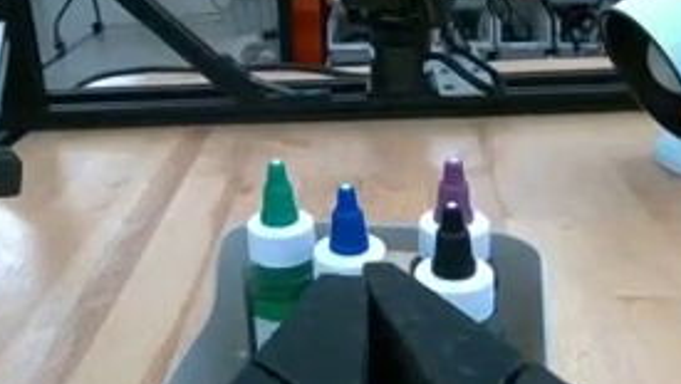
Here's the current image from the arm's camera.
<question>Is the separation between point 476,92 and the camera under 1100 mm? Reply YES or NO.</question>
<answer>YES</answer>
<question>what is distance of point 1,122 to the camera
Use mm.</question>
<answer>719 mm</answer>
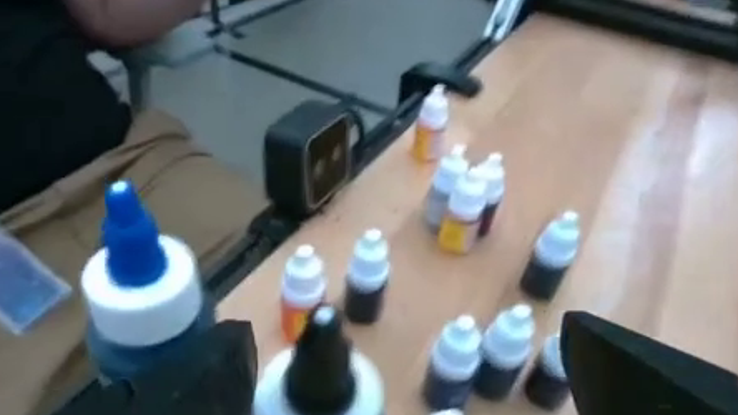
<question>Is the separation between point 481,103 and the camera under 800 mm? Reply YES or NO.</question>
<answer>YES</answer>
<question>what is distance of point 168,273 to the camera
Use mm.</question>
<answer>133 mm</answer>
